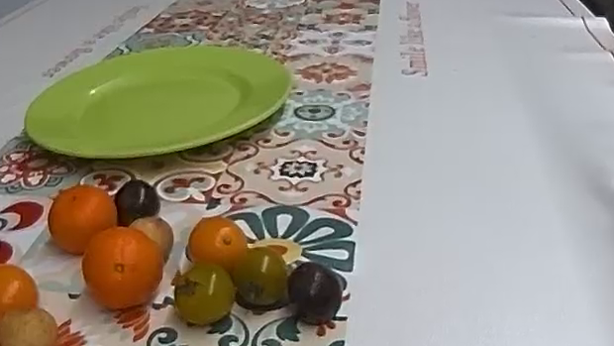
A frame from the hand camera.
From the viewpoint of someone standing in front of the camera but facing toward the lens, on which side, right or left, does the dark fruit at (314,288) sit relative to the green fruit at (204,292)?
Left.

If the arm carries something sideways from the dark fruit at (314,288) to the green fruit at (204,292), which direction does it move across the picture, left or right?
Left.

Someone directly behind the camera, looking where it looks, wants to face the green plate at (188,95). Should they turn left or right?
Left.

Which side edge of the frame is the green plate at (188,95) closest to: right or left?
Left.

